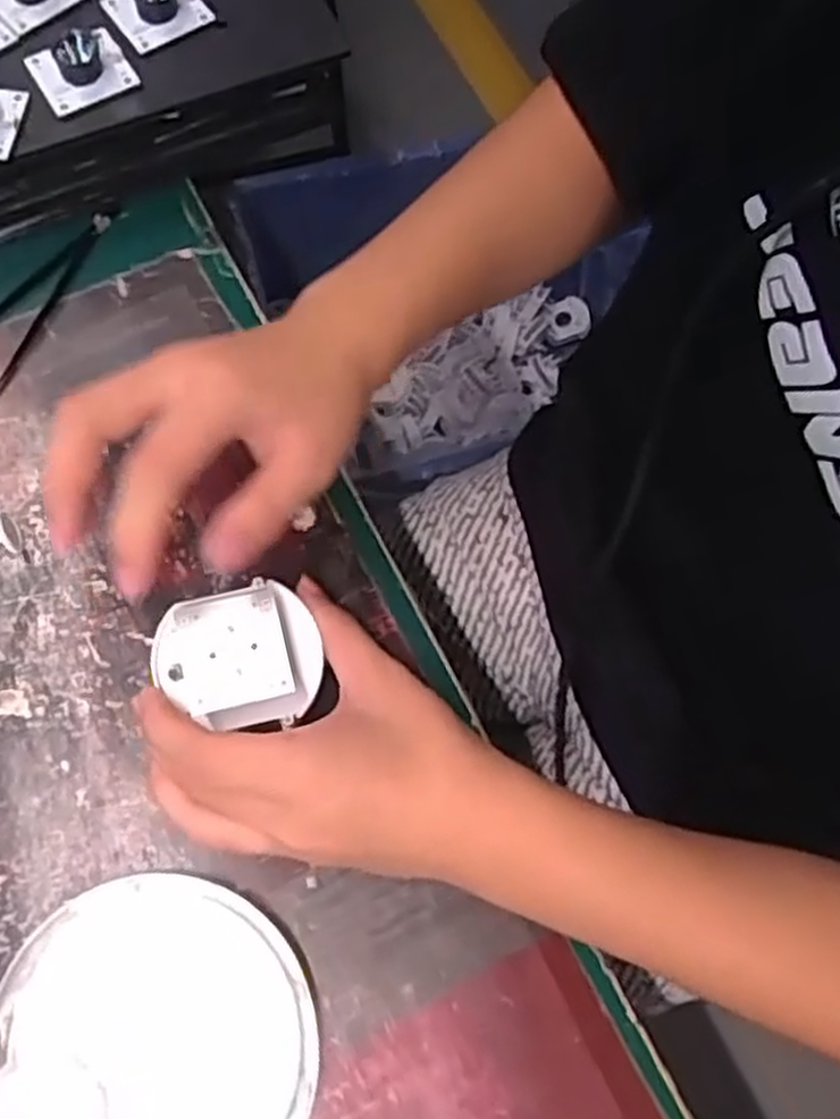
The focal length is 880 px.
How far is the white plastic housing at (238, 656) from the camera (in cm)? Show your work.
Edges: (149, 658), (325, 658)
True span ≈ 7.3 cm
Apparent span = 325 - 149 = 176 px
Distance = focal length · true span / apparent span = 880 · 7.3 / 176 = 36.5 cm
